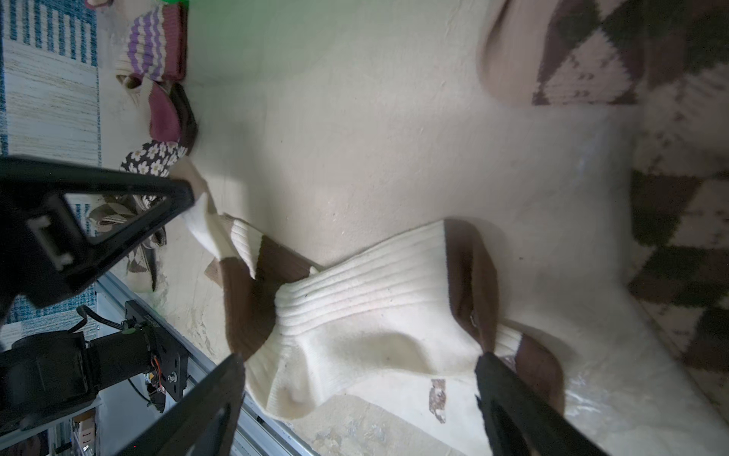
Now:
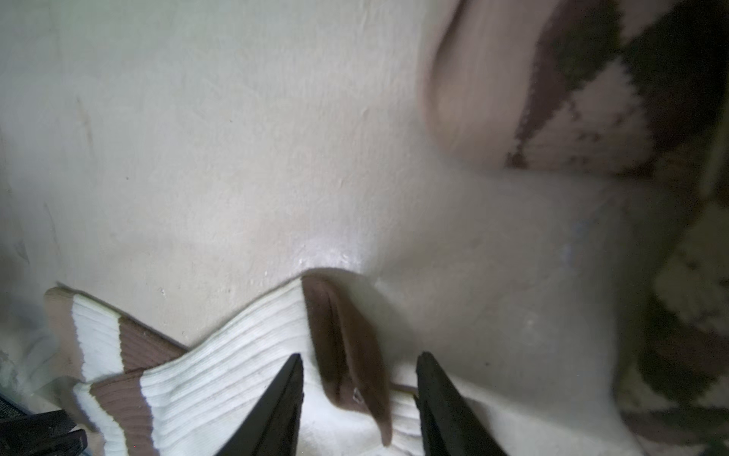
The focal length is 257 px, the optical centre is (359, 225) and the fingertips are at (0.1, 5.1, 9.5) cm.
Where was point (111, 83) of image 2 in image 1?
[286, 83]
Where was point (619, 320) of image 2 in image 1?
[622, 212]
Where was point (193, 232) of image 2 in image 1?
[317, 173]
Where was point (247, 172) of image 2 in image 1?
[360, 130]
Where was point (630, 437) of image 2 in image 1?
[637, 307]
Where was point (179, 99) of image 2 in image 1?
[325, 89]
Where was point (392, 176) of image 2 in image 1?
[456, 123]
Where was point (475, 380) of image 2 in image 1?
[511, 274]
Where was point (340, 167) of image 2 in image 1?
[423, 120]
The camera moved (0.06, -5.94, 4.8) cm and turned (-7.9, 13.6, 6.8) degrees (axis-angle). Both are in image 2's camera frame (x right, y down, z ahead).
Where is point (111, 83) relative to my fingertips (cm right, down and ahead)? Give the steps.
Match in image 1: (286, 83)
Lens distortion: small
With the camera's turn undone = (286, 83) rotated by (7.9, -13.6, -6.8) degrees = (179, 27)
Parallax in x = 179 - 111 = 68 px
Pixels from centre = 179 - 359 = -180 px
Depth = (focal length * move right - pixels from centre * move ahead) / parallax = (257 * 0.06 - (-180) * 4.8) / 68 = (15.42 - (-864)) / 68 = 879.42 / 68 = 12.9 cm
Right of the camera: about -12.5 cm
Down from the camera: about -6.7 cm
Offset = (right, down, depth) - fingertips = (-12.5, -6.7, 12.9) - (0.1, 5.1, 9.5) = (-12.6, -11.8, 3.4) cm
Between the fingers? no
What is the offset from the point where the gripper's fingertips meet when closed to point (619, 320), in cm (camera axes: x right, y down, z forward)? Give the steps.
Match in image 1: (622, 212)
Lens distortion: small
With the camera's turn undone = (622, 212) rotated by (7.9, -13.6, -6.8) degrees = (519, 158)
Parallax in y = 158 - 320 = -162 px
Pixels from centre = 158 - 225 = -67 px
Depth = (focal length * move down - pixels from centre * move ahead) / parallax = (257 * (-5.94) - (-67) * 4.8) / (-162) = (-1526.58 - (-321.6)) / (-162) = -1204.98 / (-162) = 7.4 cm
Right of the camera: about 7.5 cm
Down from the camera: about 2.6 cm
Offset = (right, down, depth) - fingertips = (7.5, 2.6, 7.4) - (0.1, 5.1, 9.5) = (7.4, -2.5, -2.1) cm
Between the fingers? no
